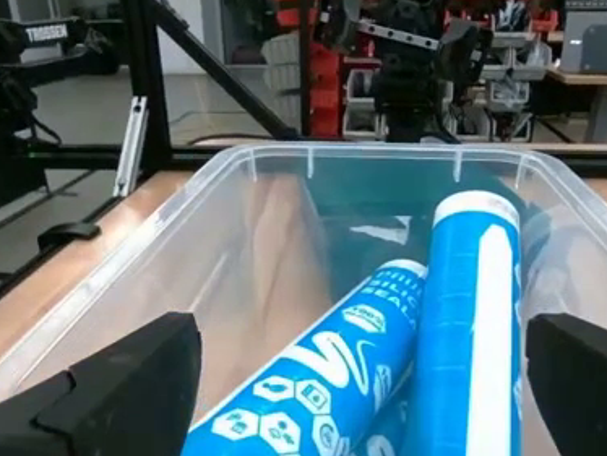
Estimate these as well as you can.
(1) Where do I need to move, side to side and up and down, to be pointing at the blue silicone tube located at (283, 432)?
Solution: 19 millimetres left, 58 millimetres down
(2) In gripper-forward terms, how far away is the blue silicone tube located at (283, 432) from the tips?
Solution: 35 millimetres
